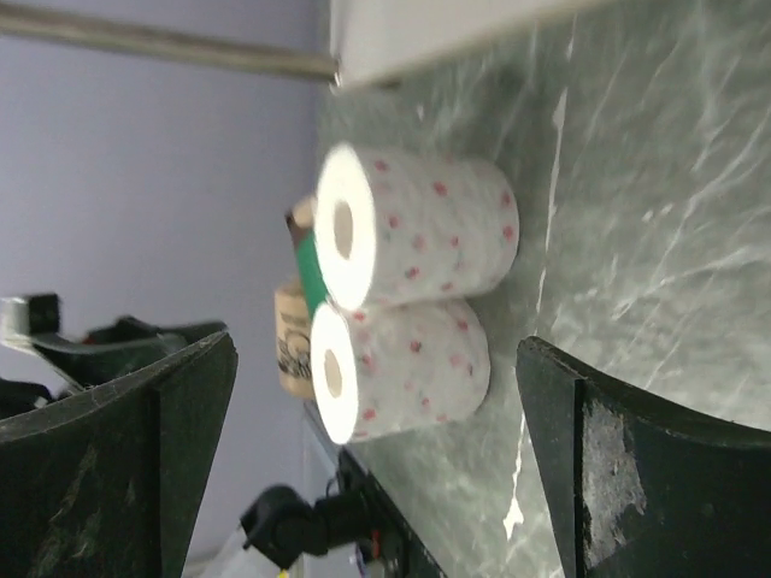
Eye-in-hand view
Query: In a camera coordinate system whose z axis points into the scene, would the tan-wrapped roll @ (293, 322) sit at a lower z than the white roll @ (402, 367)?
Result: No.
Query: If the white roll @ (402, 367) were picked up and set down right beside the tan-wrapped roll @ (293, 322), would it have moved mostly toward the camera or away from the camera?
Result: Away from the camera.
